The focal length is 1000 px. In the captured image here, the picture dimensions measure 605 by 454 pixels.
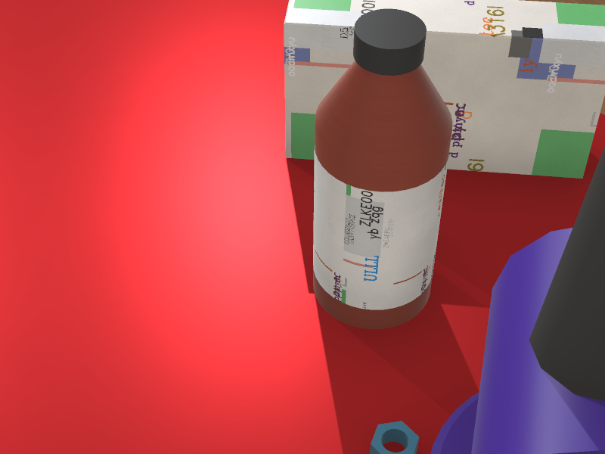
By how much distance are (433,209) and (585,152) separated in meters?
0.15

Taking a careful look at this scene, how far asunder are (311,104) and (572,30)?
14.7 centimetres

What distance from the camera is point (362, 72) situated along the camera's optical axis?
42.3 cm

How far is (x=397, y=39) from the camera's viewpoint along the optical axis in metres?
0.41

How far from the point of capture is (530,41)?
0.52 meters

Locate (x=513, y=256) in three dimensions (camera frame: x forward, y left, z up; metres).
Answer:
(0.388, -0.082, -0.011)

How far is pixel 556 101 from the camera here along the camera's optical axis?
1.800 feet

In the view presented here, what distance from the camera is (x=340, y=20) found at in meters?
0.53

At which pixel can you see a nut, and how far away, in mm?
[394, 435], 455 mm

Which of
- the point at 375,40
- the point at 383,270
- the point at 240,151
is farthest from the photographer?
the point at 240,151

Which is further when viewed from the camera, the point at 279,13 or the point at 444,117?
the point at 279,13

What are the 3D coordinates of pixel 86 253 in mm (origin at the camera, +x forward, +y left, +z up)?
(543, 117, -14)

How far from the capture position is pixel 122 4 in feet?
2.36

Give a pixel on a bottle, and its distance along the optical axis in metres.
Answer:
(380,177), 0.434 metres

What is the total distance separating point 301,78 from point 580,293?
28.8cm

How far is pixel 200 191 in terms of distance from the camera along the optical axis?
1.899 ft

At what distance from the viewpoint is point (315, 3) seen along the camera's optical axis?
21.49 inches

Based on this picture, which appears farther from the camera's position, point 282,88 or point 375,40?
point 282,88

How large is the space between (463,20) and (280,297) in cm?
17.6
